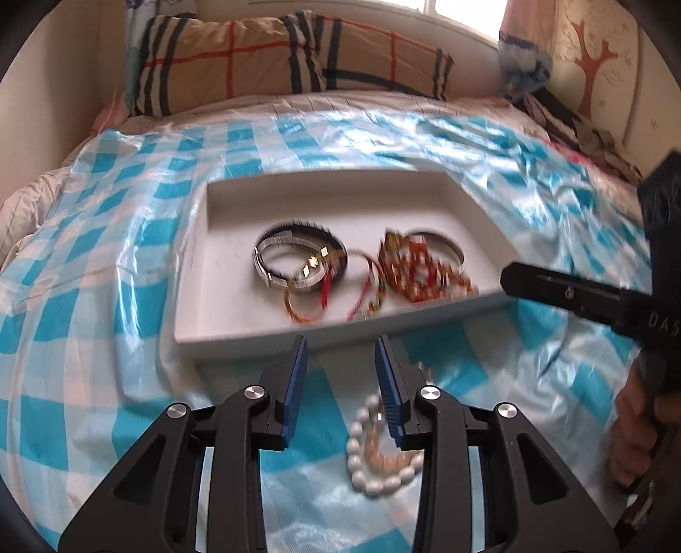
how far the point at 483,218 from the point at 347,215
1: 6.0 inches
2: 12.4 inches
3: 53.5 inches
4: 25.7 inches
1
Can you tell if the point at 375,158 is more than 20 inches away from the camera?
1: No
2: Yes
1
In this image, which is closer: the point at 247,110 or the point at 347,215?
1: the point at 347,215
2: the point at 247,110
1
